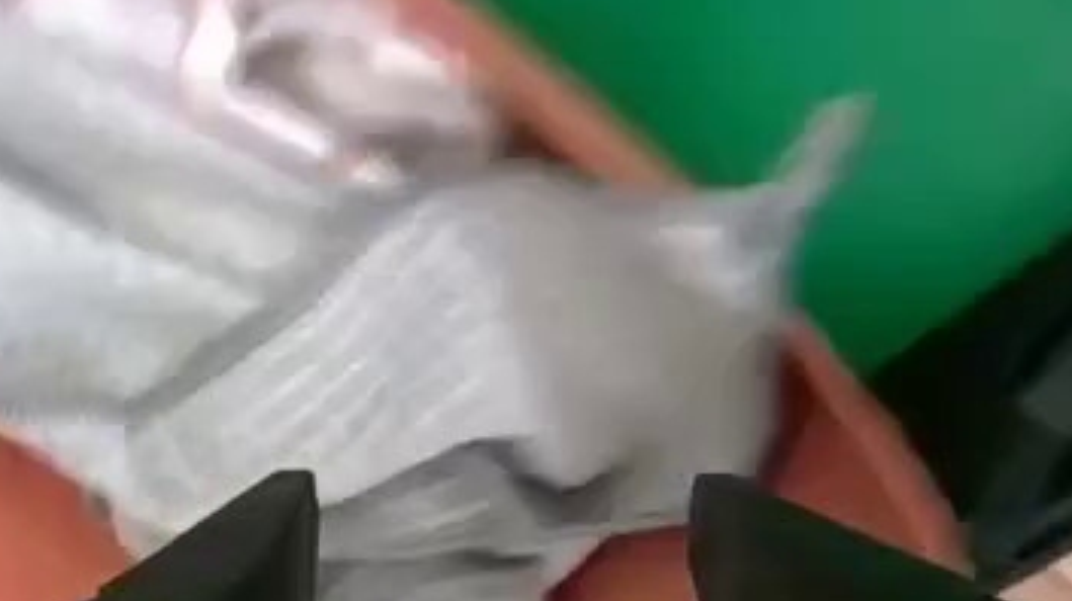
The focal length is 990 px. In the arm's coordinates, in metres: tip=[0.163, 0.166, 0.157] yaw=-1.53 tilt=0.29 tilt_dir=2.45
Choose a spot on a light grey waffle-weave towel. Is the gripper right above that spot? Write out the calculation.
Light grey waffle-weave towel: at (211, 320)
Going straight down, the gripper lands at: (602, 76)
Gap right in the image ≈ -0.070 m
Gap up in the image ≈ -0.026 m
Image right, in the arm's axes = (cos(yaw), sin(yaw)) = (cos(-1.53), sin(-1.53)) = (0.041, -0.999)
Image up, in the arm's axes = (-sin(yaw), cos(yaw)) = (0.999, 0.041)
Move = gap right × image right + gap up × image up = -0.070 × (0.041, -0.999) + (-0.026) × (0.999, 0.041) = (-0.029, 0.069) m
Goal = tip + move = (0.163, 0.166) + (-0.029, 0.069) = (0.134, 0.235) m
Length of the move = √((-0.029)² + 0.069²) = 0.075 m
Lined up (within 0.02 m)? 0.075 ≥ 0.02, so no
